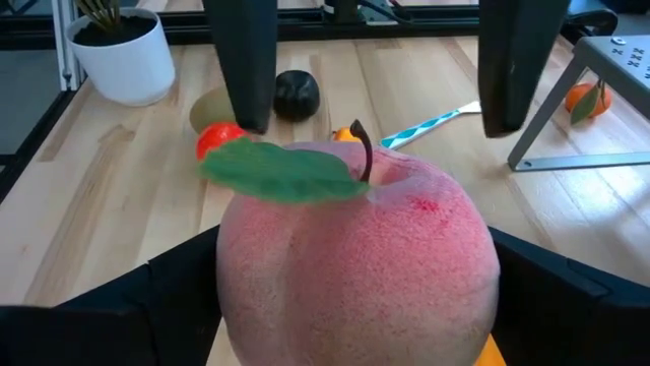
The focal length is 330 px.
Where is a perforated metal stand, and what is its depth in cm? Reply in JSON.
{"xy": [614, 56], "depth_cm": 22.7}
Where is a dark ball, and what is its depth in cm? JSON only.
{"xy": [297, 102], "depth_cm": 36.1}
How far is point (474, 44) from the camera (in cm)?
51.5
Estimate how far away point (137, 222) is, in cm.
29.2
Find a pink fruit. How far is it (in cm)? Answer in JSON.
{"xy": [358, 278], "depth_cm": 6.3}
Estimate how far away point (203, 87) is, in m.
0.426
